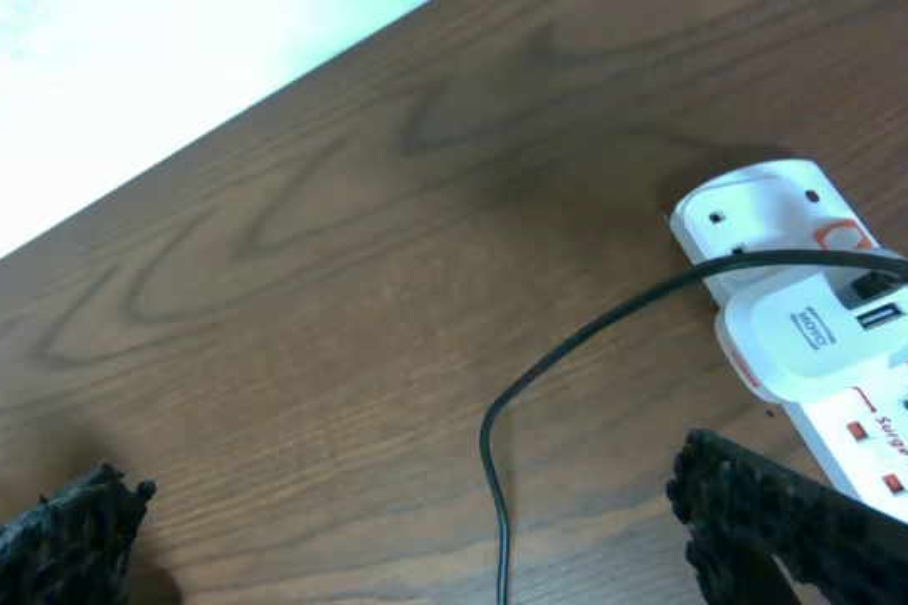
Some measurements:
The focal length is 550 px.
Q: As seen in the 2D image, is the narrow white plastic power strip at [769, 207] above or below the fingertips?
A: The narrow white plastic power strip at [769, 207] appears above the fingertips in the 2D image.
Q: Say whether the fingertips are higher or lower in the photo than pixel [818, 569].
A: In the photo, the fingertips appear higher than pixel [818, 569].
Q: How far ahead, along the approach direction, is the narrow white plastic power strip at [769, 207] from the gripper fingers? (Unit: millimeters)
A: Something like 175 mm.
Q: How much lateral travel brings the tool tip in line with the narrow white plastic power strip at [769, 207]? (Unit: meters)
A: Best guess: 0.179 m to the right.
